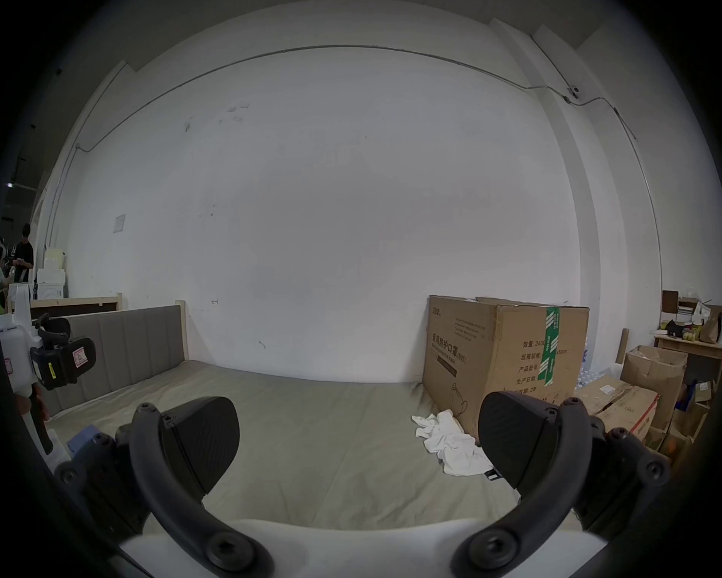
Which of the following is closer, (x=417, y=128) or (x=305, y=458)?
(x=305, y=458)

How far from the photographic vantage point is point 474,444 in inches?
19.66

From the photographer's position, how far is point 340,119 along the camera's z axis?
1122mm

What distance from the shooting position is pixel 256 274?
1.13 metres

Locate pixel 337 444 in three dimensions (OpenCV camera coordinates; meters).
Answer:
(-0.079, 0.509, 0.588)

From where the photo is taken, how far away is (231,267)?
1124 millimetres

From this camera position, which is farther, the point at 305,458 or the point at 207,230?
the point at 207,230

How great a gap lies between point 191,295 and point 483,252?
6.028 feet

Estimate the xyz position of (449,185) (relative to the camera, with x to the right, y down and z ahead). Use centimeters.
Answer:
(52.8, -61.8, 113.5)

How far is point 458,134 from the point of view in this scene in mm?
1126

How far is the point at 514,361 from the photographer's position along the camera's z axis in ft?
1.74

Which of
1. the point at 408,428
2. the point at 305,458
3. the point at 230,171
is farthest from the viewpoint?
the point at 230,171

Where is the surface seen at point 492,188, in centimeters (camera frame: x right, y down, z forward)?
(84.8, -65.2, 113.5)

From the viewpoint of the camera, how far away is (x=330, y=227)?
3.716 feet

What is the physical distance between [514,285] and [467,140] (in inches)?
40.24

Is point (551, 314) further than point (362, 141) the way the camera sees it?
No

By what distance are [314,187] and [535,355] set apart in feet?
4.24

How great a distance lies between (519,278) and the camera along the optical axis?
1.15m

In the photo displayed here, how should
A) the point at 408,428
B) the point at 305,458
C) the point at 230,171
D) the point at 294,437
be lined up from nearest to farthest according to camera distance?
the point at 305,458 → the point at 294,437 → the point at 408,428 → the point at 230,171

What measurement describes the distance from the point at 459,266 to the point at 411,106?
45.41 inches

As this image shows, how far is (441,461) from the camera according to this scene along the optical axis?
1.619ft

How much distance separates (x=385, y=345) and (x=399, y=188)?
2.881 feet

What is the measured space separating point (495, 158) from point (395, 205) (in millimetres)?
862
